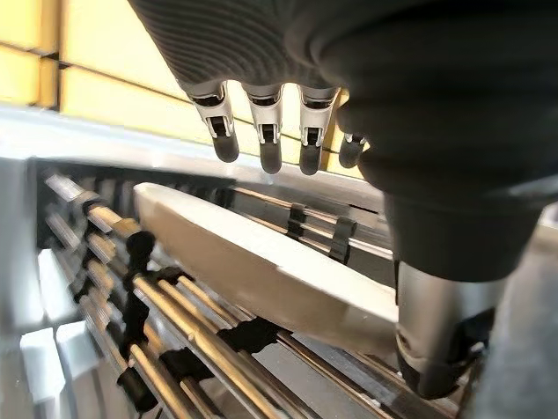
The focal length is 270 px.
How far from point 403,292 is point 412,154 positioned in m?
0.044

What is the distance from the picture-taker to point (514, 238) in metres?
0.060

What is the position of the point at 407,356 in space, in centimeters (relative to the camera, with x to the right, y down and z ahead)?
(4.3, 4.9, 8.9)

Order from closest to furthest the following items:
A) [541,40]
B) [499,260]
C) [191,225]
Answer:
[541,40] < [499,260] < [191,225]

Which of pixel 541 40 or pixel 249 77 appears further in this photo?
pixel 249 77

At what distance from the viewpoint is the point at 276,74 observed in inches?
3.56

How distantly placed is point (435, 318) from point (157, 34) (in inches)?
4.42

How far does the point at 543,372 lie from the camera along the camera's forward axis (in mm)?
122

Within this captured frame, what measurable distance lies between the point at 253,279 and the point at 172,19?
0.099m

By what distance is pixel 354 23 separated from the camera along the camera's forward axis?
54 millimetres

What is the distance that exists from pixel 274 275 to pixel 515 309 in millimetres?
116

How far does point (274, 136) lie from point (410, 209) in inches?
5.16

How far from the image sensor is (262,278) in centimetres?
12.7

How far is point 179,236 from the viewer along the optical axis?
15.4cm

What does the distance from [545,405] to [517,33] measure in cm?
16.7

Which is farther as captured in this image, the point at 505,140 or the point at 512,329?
the point at 512,329

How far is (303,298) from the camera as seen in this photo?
12.1 cm

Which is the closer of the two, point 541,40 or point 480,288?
point 541,40

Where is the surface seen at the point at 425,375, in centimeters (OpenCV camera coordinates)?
(4.7, 5.4, 8.6)

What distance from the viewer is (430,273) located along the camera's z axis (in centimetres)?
7.2

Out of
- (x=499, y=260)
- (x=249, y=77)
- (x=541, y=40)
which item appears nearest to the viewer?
(x=541, y=40)

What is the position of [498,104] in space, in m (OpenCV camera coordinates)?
(0.037, -0.018, 0.048)

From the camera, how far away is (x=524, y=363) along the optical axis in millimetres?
125
